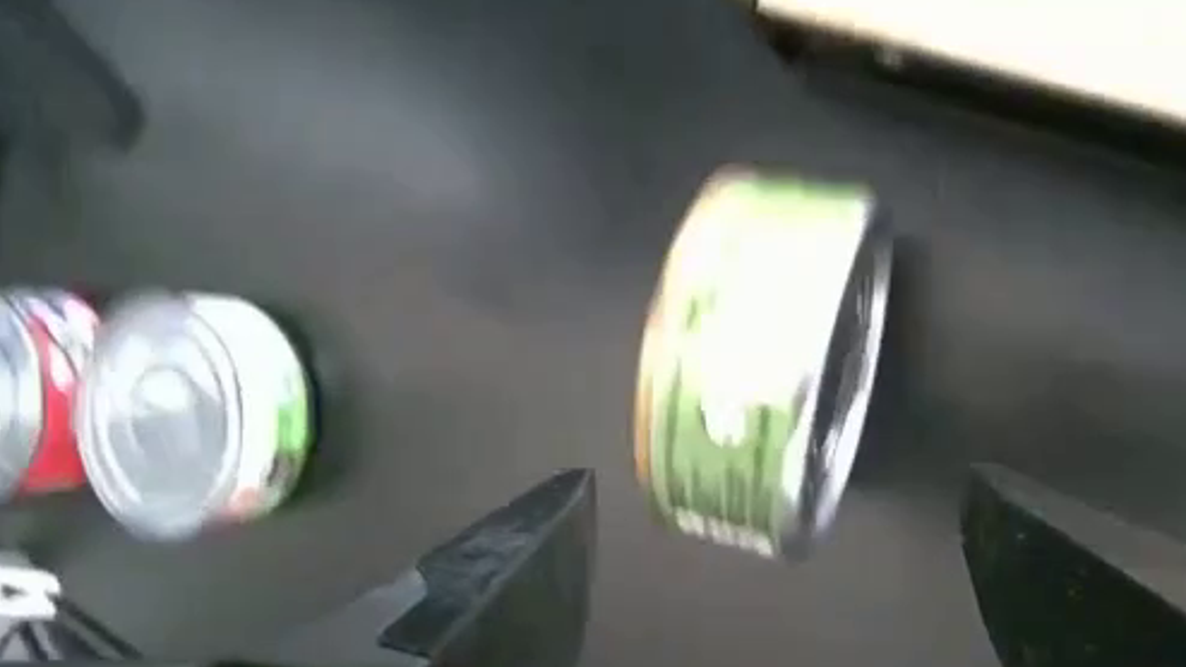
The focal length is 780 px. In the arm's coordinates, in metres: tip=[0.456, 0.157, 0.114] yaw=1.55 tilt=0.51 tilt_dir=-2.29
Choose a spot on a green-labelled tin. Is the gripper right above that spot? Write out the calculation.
Green-labelled tin: at (757, 370)
Going straight down, the gripper lands at: (914, 419)
Offset right in the picture ~ -0.018 m
Offset up in the picture ~ 0.016 m
Picture right, in the arm's axes = (cos(yaw), sin(yaw)) = (cos(1.55), sin(1.55)) = (0.021, 1.000)
Picture up, in the arm's axes = (-sin(yaw), cos(yaw)) = (-1.000, 0.021)
Move = offset right * picture right + offset up * picture up = -0.018 * (0.021, 1.000) + 0.016 * (-1.000, 0.021) = (-0.016, -0.018) m
Goal = tip + move = (0.456, 0.157) + (-0.016, -0.018) = (0.440, 0.139) m
Distance to move = sqrt((-0.016)**2 + (-0.018)**2) = 0.024 m
Lined up (within 0.02 m)? 0.024 >= 0.02, so no
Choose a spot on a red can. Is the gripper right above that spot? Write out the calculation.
Red can: at (10, 334)
Going straight down, the gripper lands at: (914, 419)
Offset right in the picture ~ -0.337 m
Offset up in the picture ~ 0.023 m
Picture right, in the arm's axes = (cos(yaw), sin(yaw)) = (cos(1.55), sin(1.55)) = (0.021, 1.000)
Picture up, in the arm's axes = (-sin(yaw), cos(yaw)) = (-1.000, 0.021)
Move = offset right * picture right + offset up * picture up = -0.337 * (0.021, 1.000) + 0.023 * (-1.000, 0.021) = (-0.030, -0.337) m
Goal = tip + move = (0.456, 0.157) + (-0.030, -0.337) = (0.426, -0.180) m
Distance to move = sqrt((-0.030)**2 + (-0.337)**2) = 0.338 m
Lined up (within 0.02 m)? 0.338 >= 0.02, so no
